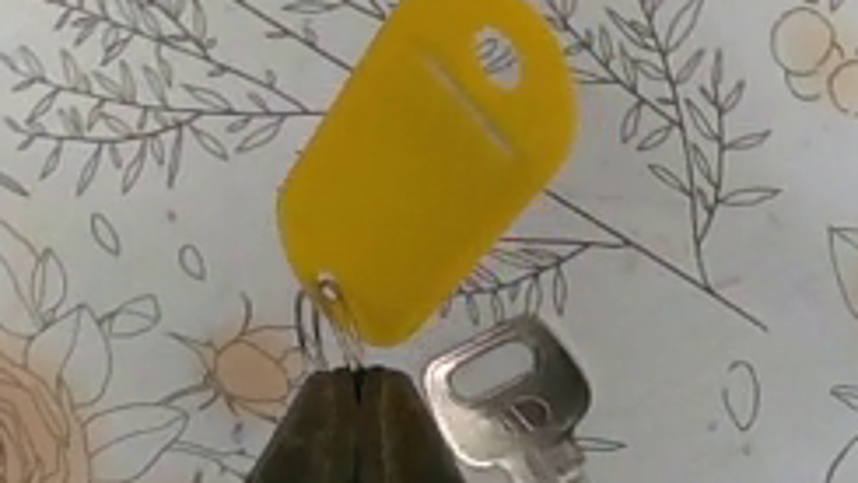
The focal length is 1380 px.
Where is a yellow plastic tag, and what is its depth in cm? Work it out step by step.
Location: (429, 152)
Endpoints: (346, 85), (506, 222)
Apparent size = √((506 − 346)² + (222 − 85)²) = 211 px
Physical size ≈ 2.1 cm
Distance = focal length × physical size ÷ apparent size = 1380 × 2.1 ÷ 211 = 13.7 cm
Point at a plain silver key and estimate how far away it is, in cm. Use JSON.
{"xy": [506, 397], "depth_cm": 21.9}
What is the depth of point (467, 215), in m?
0.132
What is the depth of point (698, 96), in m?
0.206
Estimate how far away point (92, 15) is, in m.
0.223
